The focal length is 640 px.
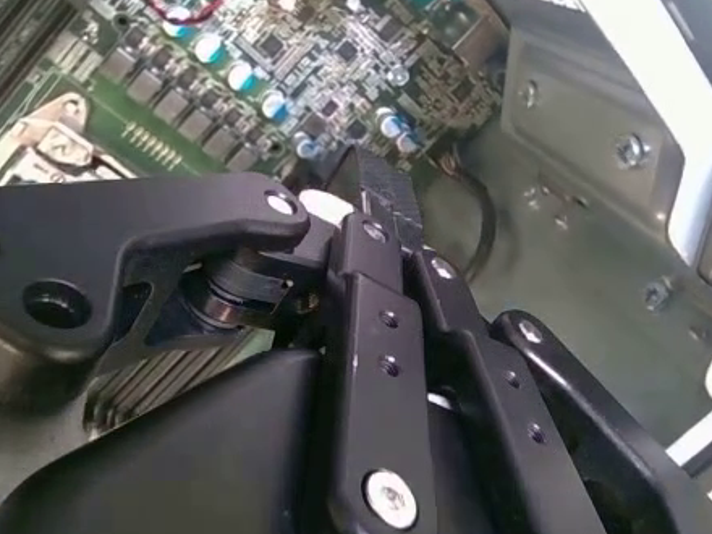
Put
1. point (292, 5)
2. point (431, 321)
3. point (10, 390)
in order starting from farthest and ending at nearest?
point (292, 5) > point (431, 321) > point (10, 390)

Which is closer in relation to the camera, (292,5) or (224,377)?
(224,377)

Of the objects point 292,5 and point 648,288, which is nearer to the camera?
point 648,288

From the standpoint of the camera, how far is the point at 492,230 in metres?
0.210

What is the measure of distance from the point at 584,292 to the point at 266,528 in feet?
0.439

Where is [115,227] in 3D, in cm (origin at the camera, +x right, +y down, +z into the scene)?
(-3.2, -0.5, 8.5)

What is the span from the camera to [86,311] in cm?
7.2

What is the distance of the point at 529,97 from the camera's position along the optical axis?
0.168 meters

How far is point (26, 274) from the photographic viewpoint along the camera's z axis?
0.230ft

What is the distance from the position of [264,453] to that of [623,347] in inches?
4.54

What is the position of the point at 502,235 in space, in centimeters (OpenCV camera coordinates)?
(4.8, -1.1, 21.1)

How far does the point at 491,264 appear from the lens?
0.210m

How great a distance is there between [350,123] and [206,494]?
18.5 cm

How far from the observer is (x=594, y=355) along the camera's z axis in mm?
165

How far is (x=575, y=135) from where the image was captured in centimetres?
15.5

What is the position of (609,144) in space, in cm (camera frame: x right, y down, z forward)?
(5.7, -2.7, 14.2)

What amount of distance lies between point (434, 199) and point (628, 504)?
0.160m

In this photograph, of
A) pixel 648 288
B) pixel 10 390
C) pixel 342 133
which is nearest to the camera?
pixel 10 390

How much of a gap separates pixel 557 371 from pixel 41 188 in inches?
3.40

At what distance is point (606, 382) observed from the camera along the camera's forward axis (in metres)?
0.158

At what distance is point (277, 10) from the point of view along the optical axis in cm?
20.4

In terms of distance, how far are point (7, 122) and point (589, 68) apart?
176 millimetres

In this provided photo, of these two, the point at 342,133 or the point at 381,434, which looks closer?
the point at 381,434
